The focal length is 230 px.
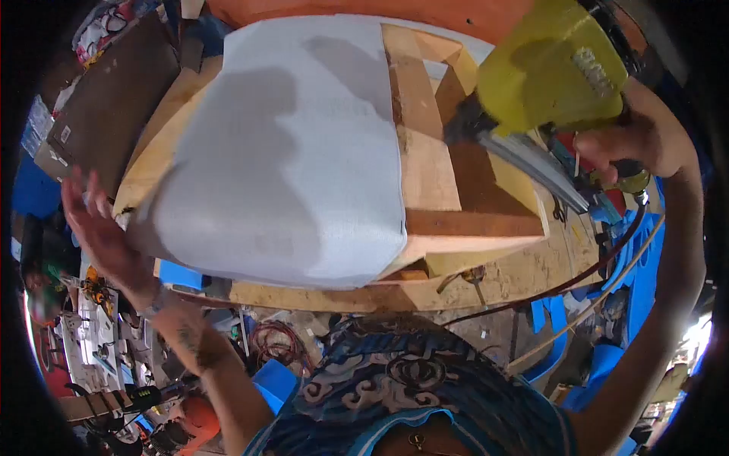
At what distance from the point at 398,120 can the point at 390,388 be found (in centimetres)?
27.1

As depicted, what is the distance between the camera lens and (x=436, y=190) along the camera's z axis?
0.623ft

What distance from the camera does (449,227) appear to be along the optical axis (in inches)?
7.13

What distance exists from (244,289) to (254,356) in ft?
3.298

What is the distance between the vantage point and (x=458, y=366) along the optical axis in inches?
9.00

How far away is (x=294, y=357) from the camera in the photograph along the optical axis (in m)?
1.206

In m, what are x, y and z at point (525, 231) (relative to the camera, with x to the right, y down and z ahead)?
(0.154, 0.005, 0.192)

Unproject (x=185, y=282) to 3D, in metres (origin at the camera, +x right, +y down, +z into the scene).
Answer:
(-0.505, 0.154, 0.481)

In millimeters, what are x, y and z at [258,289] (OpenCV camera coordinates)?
(-277, 159, 530)

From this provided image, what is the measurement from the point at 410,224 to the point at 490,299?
21.87 inches

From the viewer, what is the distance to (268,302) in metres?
0.527

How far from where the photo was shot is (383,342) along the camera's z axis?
31.6 cm

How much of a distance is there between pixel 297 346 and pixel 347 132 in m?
1.369

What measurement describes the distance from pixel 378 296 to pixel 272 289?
0.266 metres

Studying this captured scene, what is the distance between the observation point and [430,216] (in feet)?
0.595

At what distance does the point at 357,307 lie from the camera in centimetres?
54.6

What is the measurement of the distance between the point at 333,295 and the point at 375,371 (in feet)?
1.098

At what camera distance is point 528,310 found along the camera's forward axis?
4.530 ft
